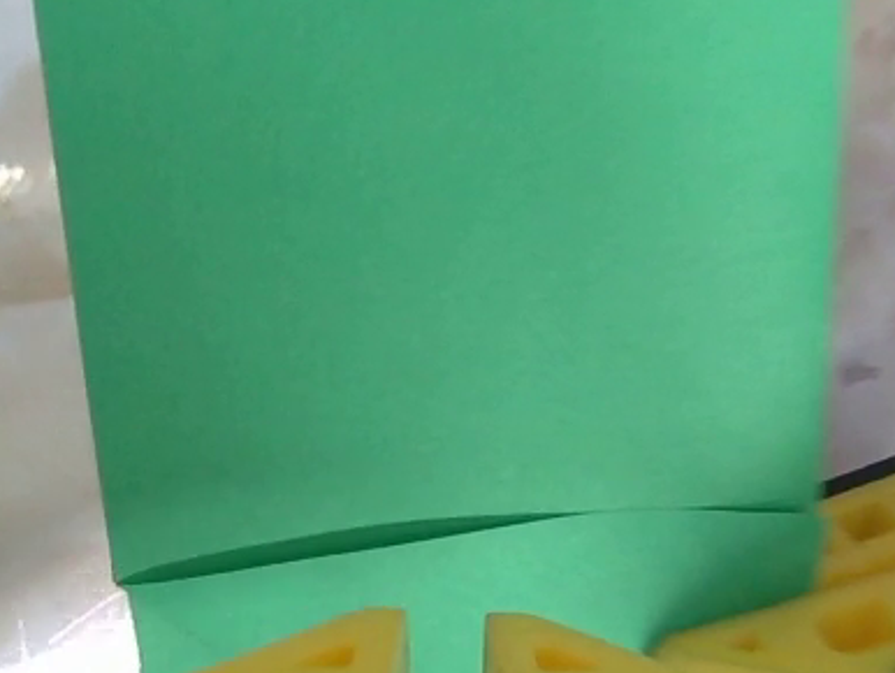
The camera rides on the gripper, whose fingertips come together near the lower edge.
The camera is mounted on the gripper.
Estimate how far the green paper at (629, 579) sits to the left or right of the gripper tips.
0.025 m to the right
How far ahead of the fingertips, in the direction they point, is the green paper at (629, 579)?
0.028 m
